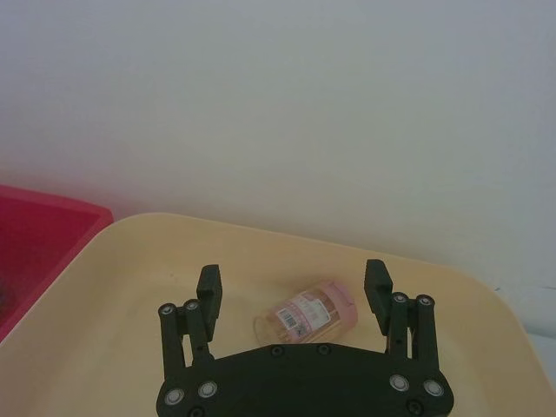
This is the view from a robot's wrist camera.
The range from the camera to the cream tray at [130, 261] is 12.6 inches.
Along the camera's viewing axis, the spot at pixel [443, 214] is 11.8 inches out.
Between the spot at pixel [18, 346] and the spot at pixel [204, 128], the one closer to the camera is the spot at pixel [18, 346].
